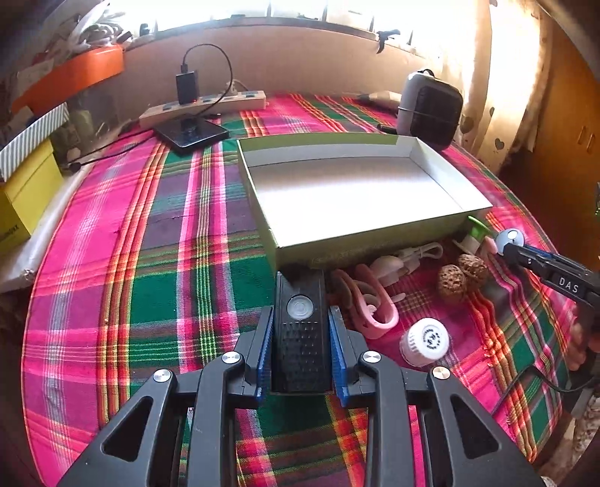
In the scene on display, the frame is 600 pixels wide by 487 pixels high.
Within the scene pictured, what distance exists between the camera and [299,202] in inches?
7.87

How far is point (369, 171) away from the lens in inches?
9.75

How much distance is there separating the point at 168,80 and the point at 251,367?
0.626 meters

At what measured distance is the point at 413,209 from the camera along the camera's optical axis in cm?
21.4

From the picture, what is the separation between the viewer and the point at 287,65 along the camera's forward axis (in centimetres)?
43.9

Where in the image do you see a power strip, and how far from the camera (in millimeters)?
(202, 106), 339 millimeters

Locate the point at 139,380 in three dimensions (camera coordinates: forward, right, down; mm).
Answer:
(98, -95, 75)

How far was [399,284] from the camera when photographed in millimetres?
157

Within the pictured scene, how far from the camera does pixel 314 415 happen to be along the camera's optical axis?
101mm

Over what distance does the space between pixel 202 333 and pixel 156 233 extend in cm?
10.0

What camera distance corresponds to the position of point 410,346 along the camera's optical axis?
115 mm

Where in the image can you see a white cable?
[407, 253]

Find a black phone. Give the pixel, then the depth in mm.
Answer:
(191, 133), 271 mm

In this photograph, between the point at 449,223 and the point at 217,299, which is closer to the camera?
the point at 217,299

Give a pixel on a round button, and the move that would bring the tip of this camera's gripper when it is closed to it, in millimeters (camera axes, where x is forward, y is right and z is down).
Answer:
[300,307], offset (-19, 0, -9)

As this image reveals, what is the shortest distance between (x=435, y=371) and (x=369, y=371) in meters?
0.025

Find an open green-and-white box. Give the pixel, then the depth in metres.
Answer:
(359, 239), 0.142 metres

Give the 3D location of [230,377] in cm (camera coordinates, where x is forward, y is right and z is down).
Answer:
(7.0, -2.4, 4.3)

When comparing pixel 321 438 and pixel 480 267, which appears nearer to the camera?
pixel 321 438

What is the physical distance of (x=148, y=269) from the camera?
146 millimetres

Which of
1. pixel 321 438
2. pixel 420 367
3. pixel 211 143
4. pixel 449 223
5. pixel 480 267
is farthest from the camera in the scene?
pixel 211 143

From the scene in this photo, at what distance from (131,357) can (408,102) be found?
1.489ft

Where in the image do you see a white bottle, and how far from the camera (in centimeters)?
(425, 343), 11.1 centimeters
